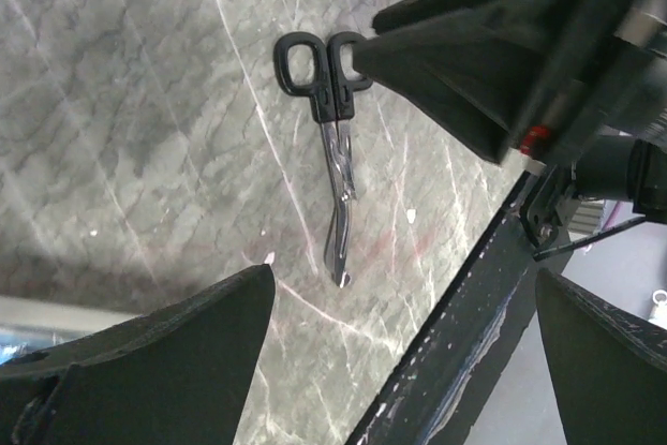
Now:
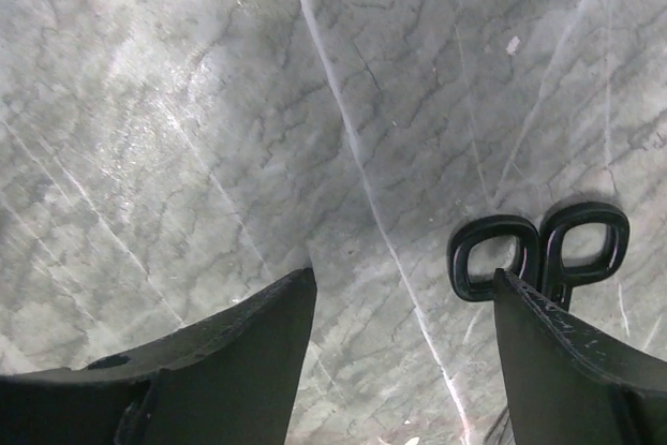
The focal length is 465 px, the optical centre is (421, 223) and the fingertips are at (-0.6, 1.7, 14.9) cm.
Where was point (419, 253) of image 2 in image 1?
[254, 56]
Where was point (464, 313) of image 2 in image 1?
[290, 115]
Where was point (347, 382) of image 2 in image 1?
[212, 181]
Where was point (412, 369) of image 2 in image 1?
[260, 169]
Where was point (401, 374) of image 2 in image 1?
[253, 174]
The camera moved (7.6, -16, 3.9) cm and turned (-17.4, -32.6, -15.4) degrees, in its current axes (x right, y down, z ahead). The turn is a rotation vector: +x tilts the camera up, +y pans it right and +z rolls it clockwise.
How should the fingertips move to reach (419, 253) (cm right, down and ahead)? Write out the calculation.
Same point in image 1: (254, 56)
Lens distortion: small
With the camera's turn undone = (254, 56) rotated by (17.4, 32.6, 15.4) degrees = (603, -137)
Parallax in y = -137 − 253 = -390 px
Pixels from centre = -137 − 223 = -360 px
Depth = (focal length × move down − pixels from centre × move ahead) / parallax = (465 × (-16) − (-360) × 3.9) / (-390) = (-7440 − (-1404)) / (-390) = -6036 / (-390) = 15.5 cm
Right of the camera = (x − centre x) × depth / focal length = (419 − 421) × 15.5 / 465 = -0.1 cm
Down from the camera = (y − centre y) × depth / focal length = (253 − 223) × 15.5 / 465 = 1.0 cm
From the fingertips = (right, down, depth) − fingertips = (-0.1, 1.0, 15.5) − (-0.6, 1.7, 14.9) = (0.5, -0.7, 0.6) cm
Would closing now pinch that exact spot? maybe
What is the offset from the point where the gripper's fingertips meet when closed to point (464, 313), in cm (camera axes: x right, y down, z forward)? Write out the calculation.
Same point in image 1: (290, 115)
Lens distortion: small
With the camera's turn undone = (290, 115) rotated by (17.4, 32.6, 15.4) degrees = (624, -56)
Parallax in y = -56 − 313 = -369 px
Pixels from centre = -56 − 223 = -279 px
Depth = (focal length × move down − pixels from centre × move ahead) / parallax = (465 × (-16) − (-279) × 3.9) / (-369) = (-7440 − (-1088.1)) / (-369) = -6351.9 / (-369) = 17.2 cm
Right of the camera = (x − centre x) × depth / focal length = (464 − 421) × 17.2 / 465 = 1.6 cm
Down from the camera = (y − centre y) × depth / focal length = (313 − 223) × 17.2 / 465 = 3.3 cm
From the fingertips = (right, down, depth) − fingertips = (1.6, 3.3, 17.2) − (-0.6, 1.7, 14.9) = (2.2, 1.6, 2.3) cm
Would closing now pinch that exact spot? no
